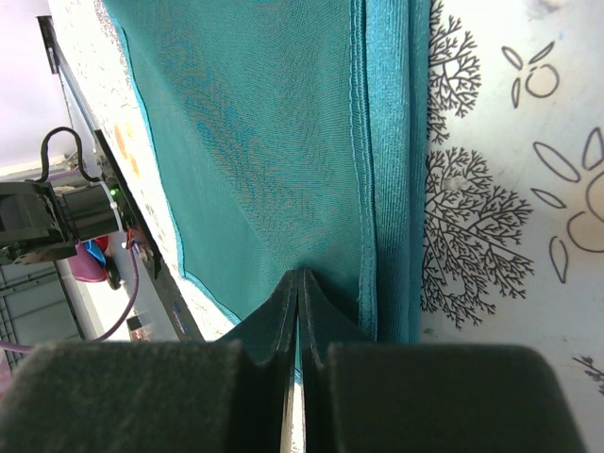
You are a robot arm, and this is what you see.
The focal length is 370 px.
Question: I'm checking: the spot at (343, 96) further than 6 cm from the camera? Answer in JSON.
Answer: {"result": true}

Question: In this picture, how far from the camera is the spot at (293, 141)? Measure in cm. Answer in JSON.
Answer: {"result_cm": 12.7}

Question: Need the closer of the spot at (135, 387) and the spot at (276, 171) to the camera. Answer in JSON.
Answer: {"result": "spot at (135, 387)"}

Question: What's the distance from my viewpoint to the spot at (459, 378)? Measure in cm. Answer in JSON.
Answer: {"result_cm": 3.2}

Question: Not the pixel distance, the real one: how far is the spot at (276, 171) from the spot at (135, 387)? Measure in cm. Answer in JSON.
Answer: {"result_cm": 11.6}

Question: How far back from the lens is the spot at (98, 296)? Measure in cm. Answer in JSON.
Answer: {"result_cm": 206.7}

Question: Tell me if the spot at (181, 343) is beyond 2 cm from the camera. Answer in JSON.
Answer: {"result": true}

